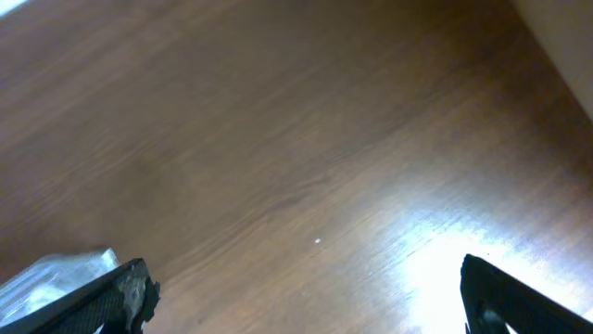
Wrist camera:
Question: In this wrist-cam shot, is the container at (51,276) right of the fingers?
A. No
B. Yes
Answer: A

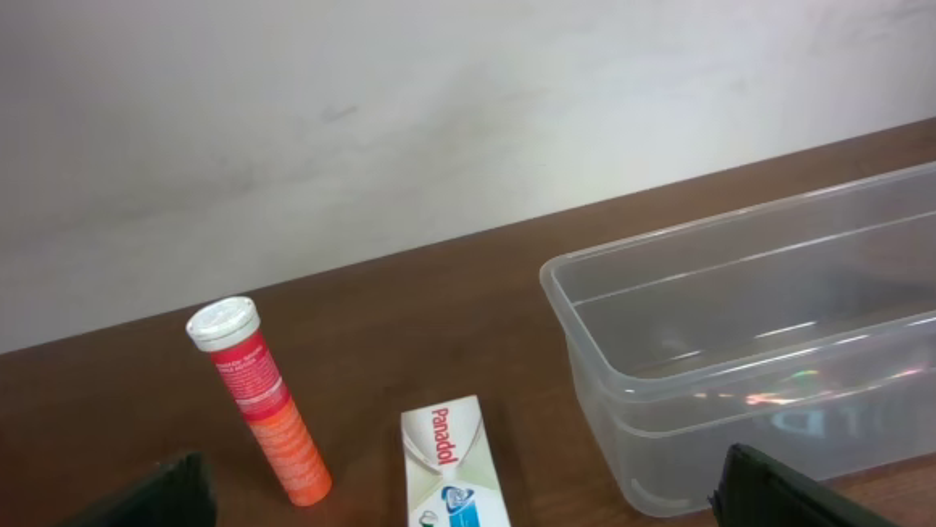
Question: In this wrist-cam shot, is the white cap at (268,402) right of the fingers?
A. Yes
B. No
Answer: B

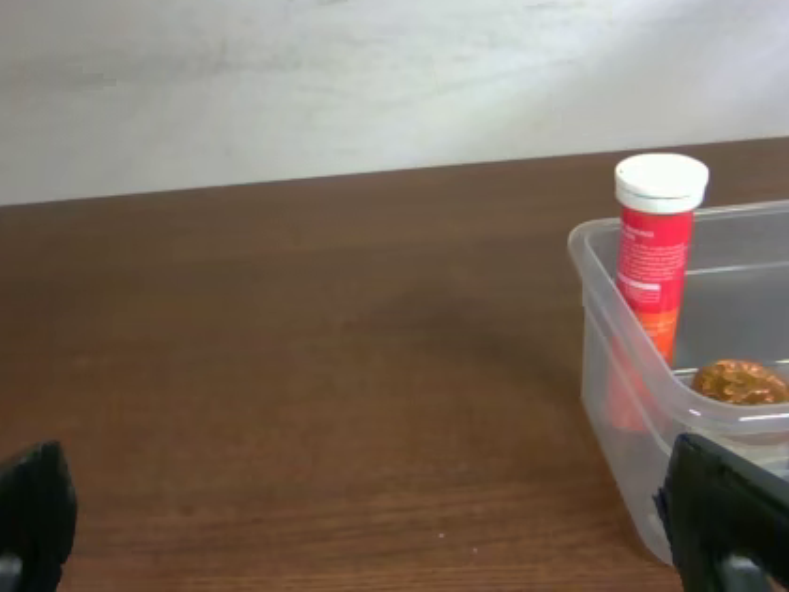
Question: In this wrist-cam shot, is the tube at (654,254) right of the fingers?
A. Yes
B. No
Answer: A

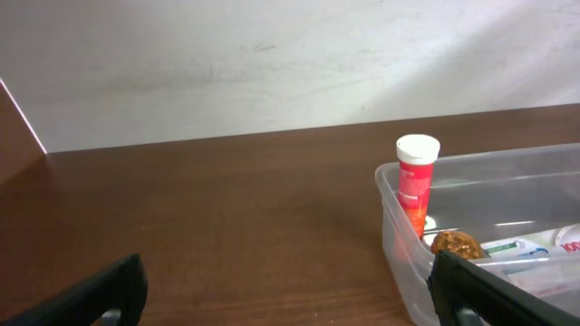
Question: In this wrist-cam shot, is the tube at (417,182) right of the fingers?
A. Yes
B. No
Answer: A

